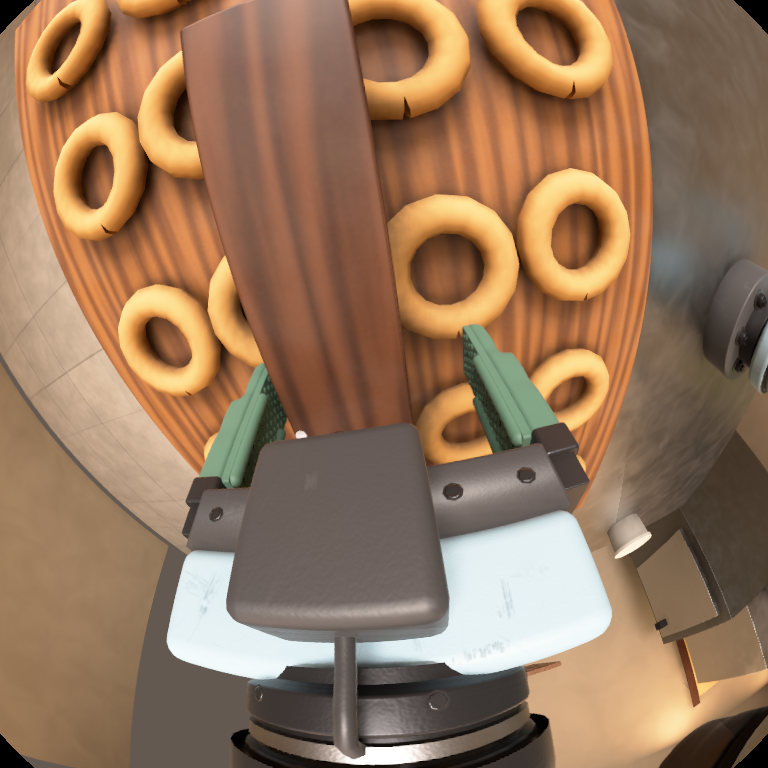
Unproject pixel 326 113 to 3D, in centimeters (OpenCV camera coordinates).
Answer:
(-1.8, -8.5, 7.2)

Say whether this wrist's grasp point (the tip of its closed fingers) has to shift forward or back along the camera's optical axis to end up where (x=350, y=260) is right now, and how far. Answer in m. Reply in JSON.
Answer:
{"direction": "back", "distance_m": 0.055}

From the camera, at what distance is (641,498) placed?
1.571 feet

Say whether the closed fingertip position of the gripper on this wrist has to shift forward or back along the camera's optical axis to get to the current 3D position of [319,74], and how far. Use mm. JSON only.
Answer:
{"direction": "back", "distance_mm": 95}

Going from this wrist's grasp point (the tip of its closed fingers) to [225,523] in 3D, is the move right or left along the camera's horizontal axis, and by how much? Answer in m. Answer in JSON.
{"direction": "left", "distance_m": 0.034}

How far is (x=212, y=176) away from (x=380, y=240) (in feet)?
0.212

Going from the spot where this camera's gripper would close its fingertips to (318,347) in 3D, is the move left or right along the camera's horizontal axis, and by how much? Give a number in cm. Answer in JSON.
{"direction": "left", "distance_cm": 1.9}

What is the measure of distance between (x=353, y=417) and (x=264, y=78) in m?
0.144

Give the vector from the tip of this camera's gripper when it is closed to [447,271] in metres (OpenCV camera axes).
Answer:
(0.045, -0.058, 0.020)

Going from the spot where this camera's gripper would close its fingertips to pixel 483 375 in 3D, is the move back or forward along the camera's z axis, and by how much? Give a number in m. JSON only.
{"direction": "back", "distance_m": 0.042}

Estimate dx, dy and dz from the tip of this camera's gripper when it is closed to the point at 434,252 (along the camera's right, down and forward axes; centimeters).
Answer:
(3.6, -6.7, 1.2)

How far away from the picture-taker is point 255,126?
0.071m

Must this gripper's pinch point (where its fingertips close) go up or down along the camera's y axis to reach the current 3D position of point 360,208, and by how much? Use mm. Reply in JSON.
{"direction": "up", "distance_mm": 49}

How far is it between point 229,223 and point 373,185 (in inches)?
2.03

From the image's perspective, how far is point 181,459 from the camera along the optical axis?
1.575 m

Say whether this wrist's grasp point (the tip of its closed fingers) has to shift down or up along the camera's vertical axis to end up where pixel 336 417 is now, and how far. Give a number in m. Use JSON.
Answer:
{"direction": "down", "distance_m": 0.025}

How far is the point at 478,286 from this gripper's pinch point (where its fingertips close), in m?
0.081

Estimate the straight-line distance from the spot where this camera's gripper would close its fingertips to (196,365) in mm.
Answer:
120

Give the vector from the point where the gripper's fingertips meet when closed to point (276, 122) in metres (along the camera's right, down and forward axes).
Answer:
(-0.028, -0.075, -0.086)

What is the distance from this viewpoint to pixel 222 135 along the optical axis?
0.071 meters
